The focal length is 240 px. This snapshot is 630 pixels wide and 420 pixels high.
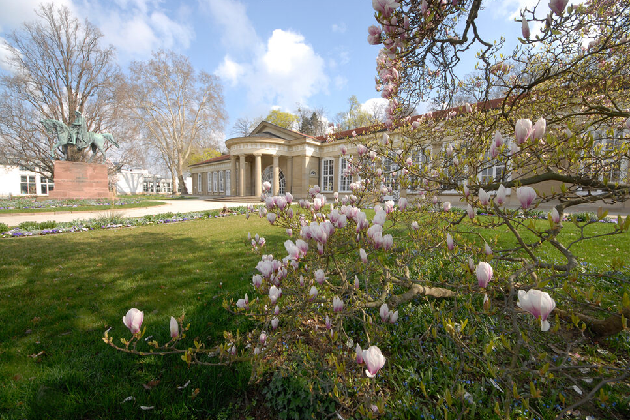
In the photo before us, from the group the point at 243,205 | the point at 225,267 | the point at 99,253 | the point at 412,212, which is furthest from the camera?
the point at 243,205

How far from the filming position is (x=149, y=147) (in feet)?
84.1

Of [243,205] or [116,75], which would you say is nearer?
[243,205]

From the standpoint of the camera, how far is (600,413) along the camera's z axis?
1407 mm

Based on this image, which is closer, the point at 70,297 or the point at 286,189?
the point at 70,297

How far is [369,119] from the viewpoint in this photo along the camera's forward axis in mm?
3500

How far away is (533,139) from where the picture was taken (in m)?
1.26

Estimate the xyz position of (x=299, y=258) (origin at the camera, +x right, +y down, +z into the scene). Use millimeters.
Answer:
(-89, 287, 1440)

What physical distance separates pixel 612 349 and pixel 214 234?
691 cm

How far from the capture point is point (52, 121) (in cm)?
1483

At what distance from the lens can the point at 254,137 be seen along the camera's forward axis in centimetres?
1998

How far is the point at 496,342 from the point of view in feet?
5.90

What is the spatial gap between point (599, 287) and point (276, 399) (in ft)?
12.1

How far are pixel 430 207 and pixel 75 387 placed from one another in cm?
328

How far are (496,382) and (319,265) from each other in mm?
1346

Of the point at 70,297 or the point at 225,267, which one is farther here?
the point at 225,267

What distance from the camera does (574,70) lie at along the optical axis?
2461 mm

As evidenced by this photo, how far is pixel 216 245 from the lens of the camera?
17.6 feet

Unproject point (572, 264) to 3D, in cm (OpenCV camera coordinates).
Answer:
(149, 32, 141)

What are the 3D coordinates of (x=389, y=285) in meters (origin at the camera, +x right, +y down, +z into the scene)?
(0.55, 0.56, 1.82)

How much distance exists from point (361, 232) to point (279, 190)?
22.4 meters

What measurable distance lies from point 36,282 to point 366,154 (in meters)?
4.62

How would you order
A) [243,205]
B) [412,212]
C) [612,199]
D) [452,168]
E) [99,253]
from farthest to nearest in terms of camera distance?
[243,205]
[99,253]
[412,212]
[452,168]
[612,199]
